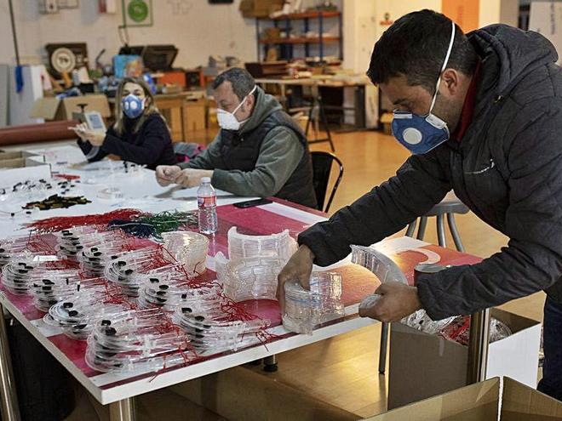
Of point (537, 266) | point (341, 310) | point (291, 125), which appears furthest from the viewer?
point (291, 125)

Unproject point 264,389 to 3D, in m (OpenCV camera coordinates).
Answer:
(-0.05, 0.54, 2.06)

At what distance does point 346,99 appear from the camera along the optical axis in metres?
10.3

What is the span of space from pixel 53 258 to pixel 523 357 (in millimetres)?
1421

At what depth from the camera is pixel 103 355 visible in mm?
1396

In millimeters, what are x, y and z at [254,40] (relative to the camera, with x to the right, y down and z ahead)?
(-446, -2835, 11514)

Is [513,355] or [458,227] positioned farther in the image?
[458,227]

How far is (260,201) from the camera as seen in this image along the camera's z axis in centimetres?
279

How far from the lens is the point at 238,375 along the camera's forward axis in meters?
2.16

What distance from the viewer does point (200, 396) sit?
2.40 m

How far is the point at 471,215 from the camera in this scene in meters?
5.29

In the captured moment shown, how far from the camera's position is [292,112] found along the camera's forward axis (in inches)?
324

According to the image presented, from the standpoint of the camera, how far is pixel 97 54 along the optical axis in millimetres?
9826

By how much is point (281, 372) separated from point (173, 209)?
2.81 feet

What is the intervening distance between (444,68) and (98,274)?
3.55 feet

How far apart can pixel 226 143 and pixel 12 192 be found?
3.25 ft

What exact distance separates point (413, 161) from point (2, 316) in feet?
4.23

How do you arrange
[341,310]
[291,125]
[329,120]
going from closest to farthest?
[341,310], [291,125], [329,120]

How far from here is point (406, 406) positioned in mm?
1419

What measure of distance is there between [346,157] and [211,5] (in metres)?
4.53

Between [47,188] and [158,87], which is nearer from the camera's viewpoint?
[47,188]

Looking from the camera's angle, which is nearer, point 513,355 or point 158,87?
point 513,355

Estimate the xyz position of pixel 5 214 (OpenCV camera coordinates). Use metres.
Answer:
(-1.09, 0.02, 2.72)
